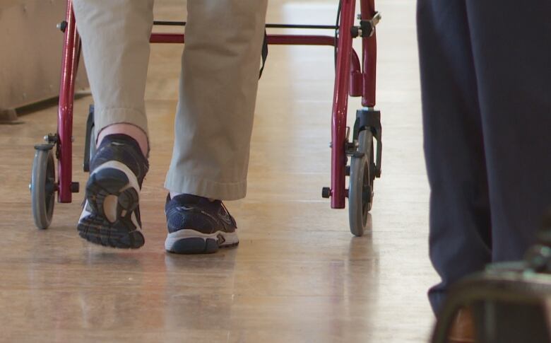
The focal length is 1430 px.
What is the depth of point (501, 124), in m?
1.83
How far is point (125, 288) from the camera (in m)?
2.33
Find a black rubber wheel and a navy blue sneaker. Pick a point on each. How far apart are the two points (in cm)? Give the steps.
Black rubber wheel: pixel (361, 184), depth ≈ 258.5 cm
Navy blue sneaker: pixel (114, 194), depth ≈ 225.6 cm
Gap in the image plane ≈ 41.1 cm
Depth gap = 258.5 - 225.6 = 32.9 cm
Distance = √(gap in the image plane² + depth gap²) = √(41.1² + 32.9²) = 52.6 cm
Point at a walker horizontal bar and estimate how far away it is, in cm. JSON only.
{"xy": [268, 25], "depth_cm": 287.2}
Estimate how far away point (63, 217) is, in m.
2.80
